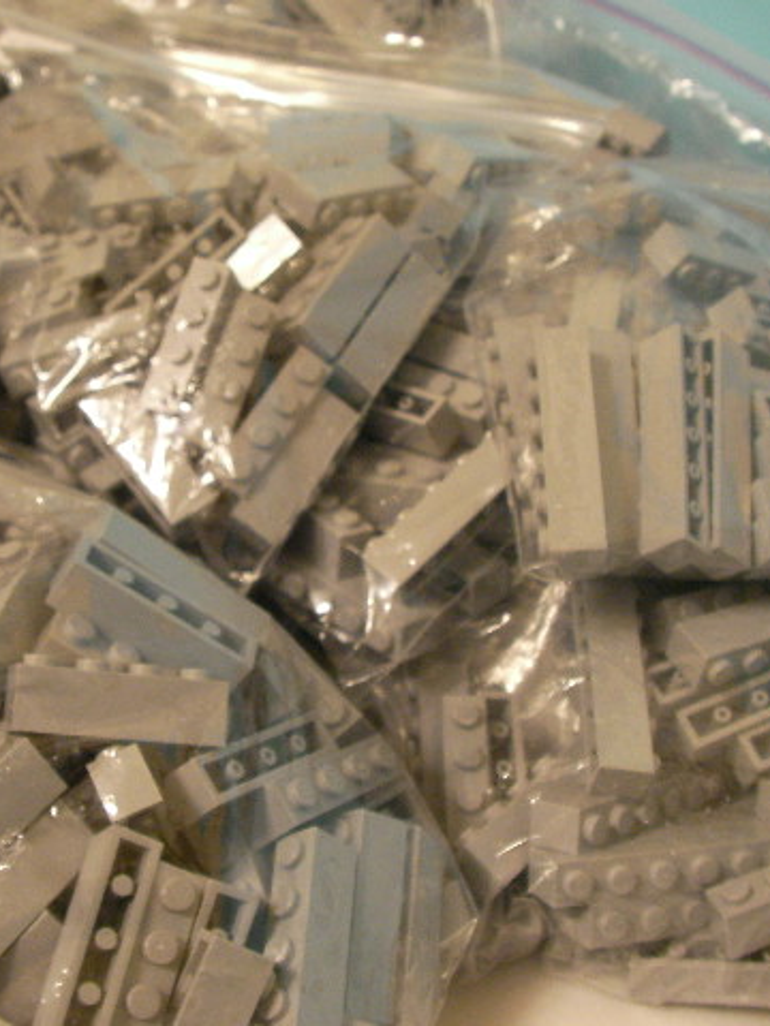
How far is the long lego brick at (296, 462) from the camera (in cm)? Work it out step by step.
Edge pixels: (355, 408), (248, 542)
True span ≈ 3.1 cm
Span in the image = √((355 - 248)² + (542 - 408)²) = 171 px
Focal length ≈ 1500 px
Depth = focal length · true span / span in the image = 1500 · 3.1 / 171 = 27.2 cm
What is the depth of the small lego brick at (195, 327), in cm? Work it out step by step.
Edge pixels: (219, 260), (158, 414)
True span ≈ 3.2 cm
Span in the image = √((219 - 158)² + (414 - 260)²) = 166 px
Depth = focal length · true span / span in the image = 1500 · 3.2 / 166 = 28.9 cm
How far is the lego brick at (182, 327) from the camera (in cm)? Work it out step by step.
Edge pixels: (219, 260), (156, 413)
True span ≈ 3.2 cm
Span in the image = √((219 - 156)² + (413 - 260)²) = 165 px
Depth = focal length · true span / span in the image = 1500 · 3.2 / 165 = 29.1 cm
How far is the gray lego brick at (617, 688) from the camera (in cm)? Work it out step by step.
Edge pixels: (605, 578), (628, 773)
True span ≈ 3.6 cm
Span in the image = √((628 - 605)² + (773 - 578)²) = 196 px
Depth = focal length · true span / span in the image = 1500 · 3.6 / 196 = 27.6 cm
